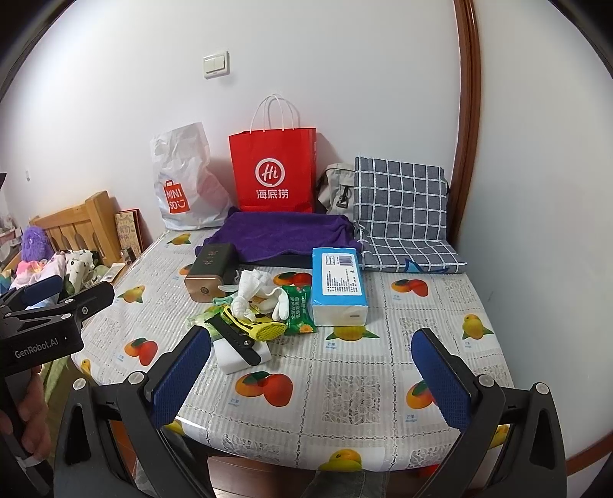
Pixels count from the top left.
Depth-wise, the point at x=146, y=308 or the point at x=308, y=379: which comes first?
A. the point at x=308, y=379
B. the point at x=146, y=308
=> A.
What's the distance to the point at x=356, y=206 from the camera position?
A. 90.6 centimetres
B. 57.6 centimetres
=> B.
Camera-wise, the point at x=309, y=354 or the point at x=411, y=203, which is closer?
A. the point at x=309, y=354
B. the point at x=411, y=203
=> A.
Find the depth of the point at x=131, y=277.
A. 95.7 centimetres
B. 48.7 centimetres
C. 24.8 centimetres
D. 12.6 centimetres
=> B.
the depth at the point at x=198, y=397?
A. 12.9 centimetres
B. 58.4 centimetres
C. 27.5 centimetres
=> C.
